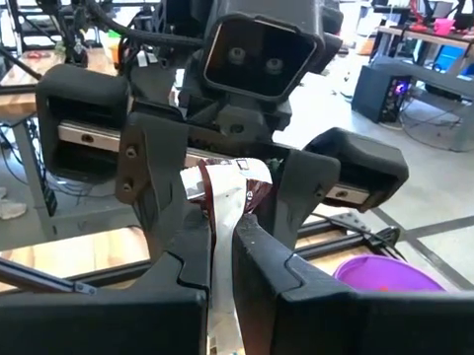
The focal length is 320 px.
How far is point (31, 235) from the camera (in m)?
1.796
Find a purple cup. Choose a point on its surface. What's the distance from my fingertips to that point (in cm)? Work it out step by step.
Where the fingertips would meet: pixel (227, 230), depth ≈ 10.9 cm
Purple cup: pixel (370, 272), depth ≈ 45.4 cm
Ahead = object depth − fingertip depth = 45.4 − 10.9 = 34.5 cm
Right of the fingertips ≈ 23.8 cm
Down from the fingertips ≈ 12.0 cm
Distance = √(ahead² + right² + down²) = √(34.5² + 23.8² + 12.0²) = 43.6 cm
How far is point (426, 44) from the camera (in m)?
3.339
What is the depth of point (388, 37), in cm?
352.1
